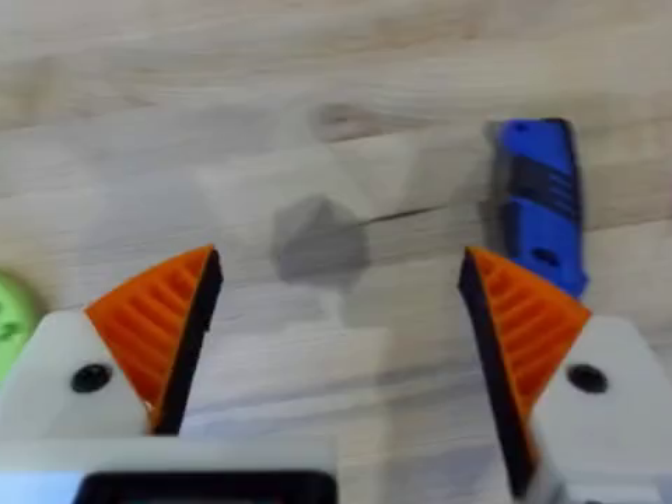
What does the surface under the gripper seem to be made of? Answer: It seems to be made of light-colored wood with visible grain.
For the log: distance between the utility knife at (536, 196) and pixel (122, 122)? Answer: 293 mm
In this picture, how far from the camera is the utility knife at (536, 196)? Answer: 336 mm
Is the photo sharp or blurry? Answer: The photo is rather blurry, with soft edges and little fine detail.
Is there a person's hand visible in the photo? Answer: No, there is no hand visible in the photo.
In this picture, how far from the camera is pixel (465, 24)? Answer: 363 mm
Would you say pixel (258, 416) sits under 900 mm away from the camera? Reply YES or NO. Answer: YES
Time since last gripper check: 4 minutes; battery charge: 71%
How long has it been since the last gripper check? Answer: It has been 4 minutes since the last gripper check.
